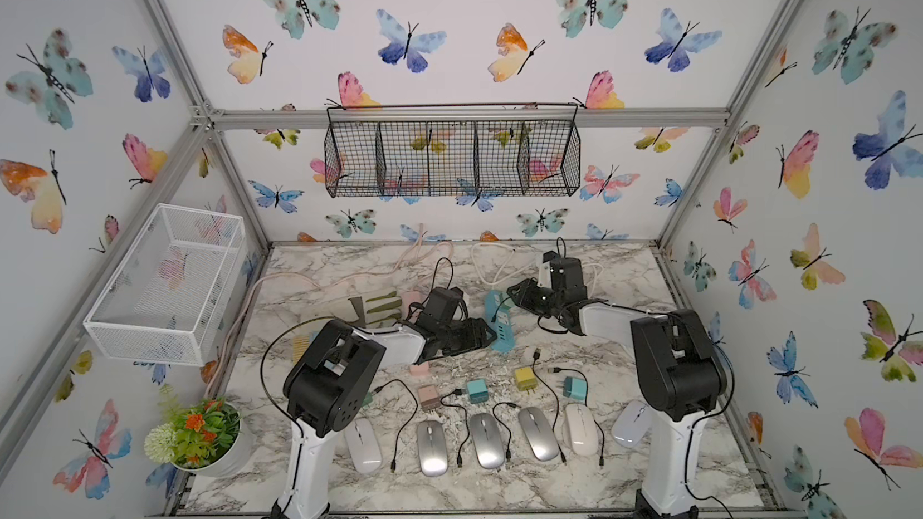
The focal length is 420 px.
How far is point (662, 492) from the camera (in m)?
0.63
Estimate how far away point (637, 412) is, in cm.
89.0
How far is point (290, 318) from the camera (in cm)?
107.0
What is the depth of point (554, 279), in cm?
85.8
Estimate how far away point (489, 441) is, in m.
0.85
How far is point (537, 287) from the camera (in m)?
0.95
